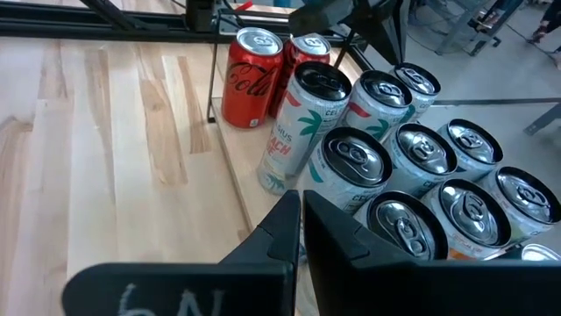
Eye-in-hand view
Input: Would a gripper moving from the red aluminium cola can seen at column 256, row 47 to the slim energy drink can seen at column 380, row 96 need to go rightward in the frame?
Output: yes
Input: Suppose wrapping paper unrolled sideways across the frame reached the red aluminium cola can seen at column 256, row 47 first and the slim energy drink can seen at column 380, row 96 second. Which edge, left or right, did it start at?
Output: left
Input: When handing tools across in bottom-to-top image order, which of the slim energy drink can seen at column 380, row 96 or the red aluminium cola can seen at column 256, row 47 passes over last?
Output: the red aluminium cola can
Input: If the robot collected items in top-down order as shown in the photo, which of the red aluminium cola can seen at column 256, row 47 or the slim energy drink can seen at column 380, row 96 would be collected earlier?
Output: the red aluminium cola can
